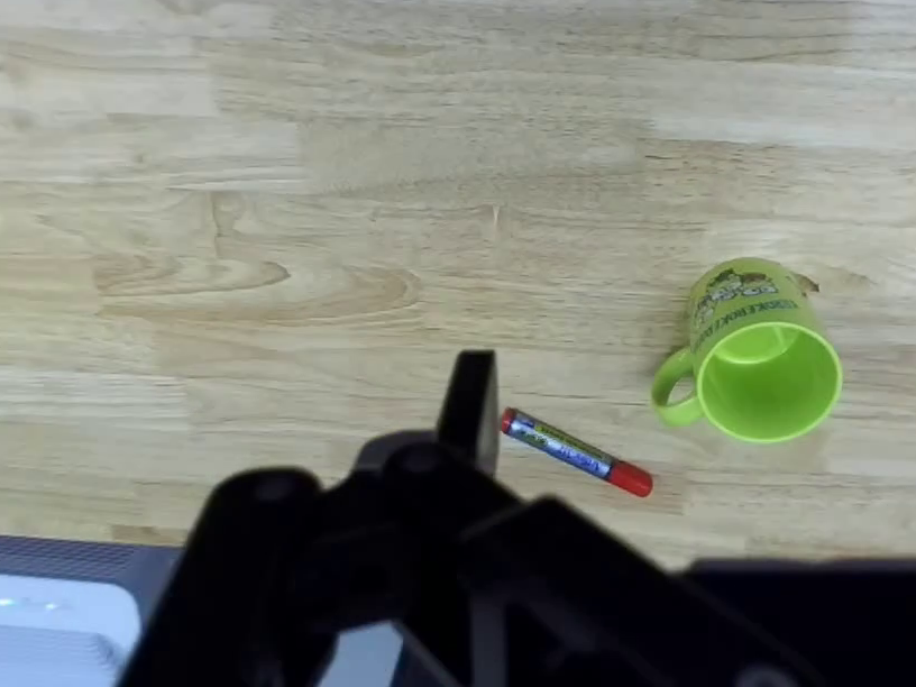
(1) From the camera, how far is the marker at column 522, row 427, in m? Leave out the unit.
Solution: 0.621
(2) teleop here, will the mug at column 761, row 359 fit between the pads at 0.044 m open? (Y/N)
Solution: N
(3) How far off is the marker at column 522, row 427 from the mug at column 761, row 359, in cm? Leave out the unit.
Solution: 18.4
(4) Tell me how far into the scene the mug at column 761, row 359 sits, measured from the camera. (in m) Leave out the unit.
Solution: 0.577
